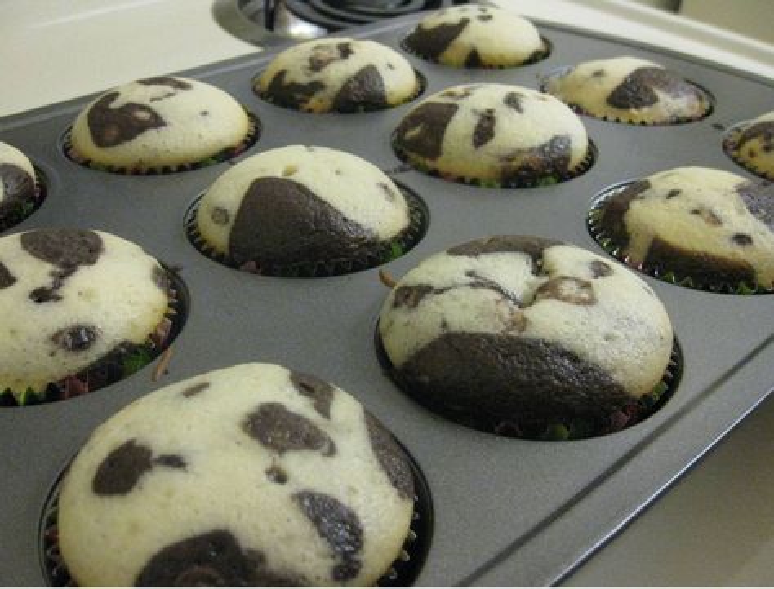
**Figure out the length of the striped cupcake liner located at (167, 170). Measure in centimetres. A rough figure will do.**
6cm.

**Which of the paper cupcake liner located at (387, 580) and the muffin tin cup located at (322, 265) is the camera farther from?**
The muffin tin cup.

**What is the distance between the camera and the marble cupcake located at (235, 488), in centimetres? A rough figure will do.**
25cm.

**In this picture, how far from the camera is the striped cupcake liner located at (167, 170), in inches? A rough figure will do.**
15in.

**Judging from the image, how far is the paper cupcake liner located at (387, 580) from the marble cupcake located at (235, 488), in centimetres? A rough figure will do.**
4cm.

